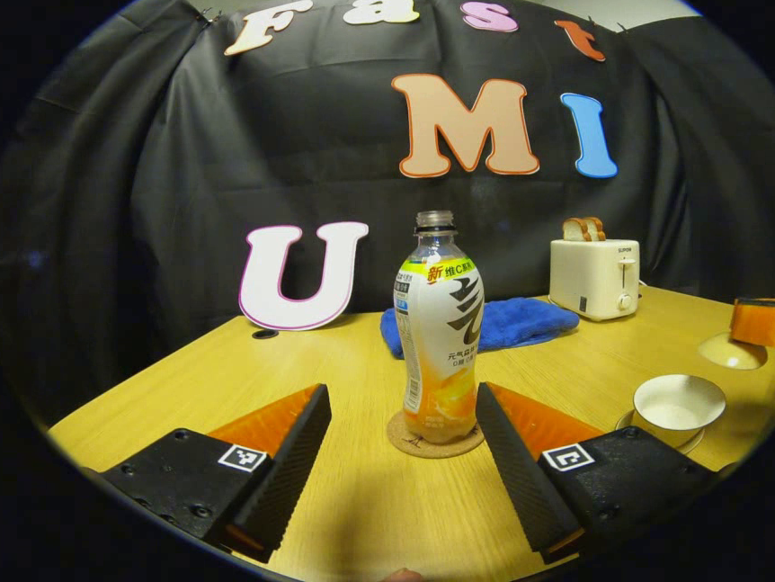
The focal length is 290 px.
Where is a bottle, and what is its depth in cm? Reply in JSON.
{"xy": [439, 292], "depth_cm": 15.8}
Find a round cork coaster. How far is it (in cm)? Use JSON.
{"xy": [407, 441], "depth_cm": 19.7}
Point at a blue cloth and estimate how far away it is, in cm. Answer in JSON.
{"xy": [523, 322], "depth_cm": 41.5}
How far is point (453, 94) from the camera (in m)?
0.605
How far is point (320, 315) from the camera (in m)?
0.557
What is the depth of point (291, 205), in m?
0.628
